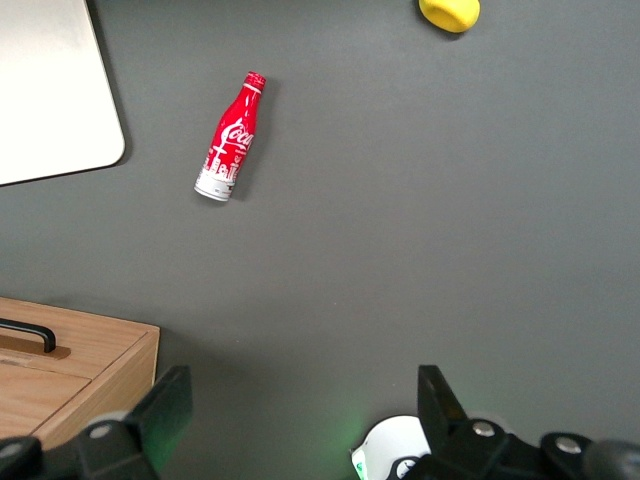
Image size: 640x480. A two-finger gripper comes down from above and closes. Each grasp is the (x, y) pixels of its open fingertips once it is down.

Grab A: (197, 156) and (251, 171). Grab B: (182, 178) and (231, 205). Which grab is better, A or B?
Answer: A

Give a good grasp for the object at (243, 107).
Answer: [[212, 127], [257, 147]]

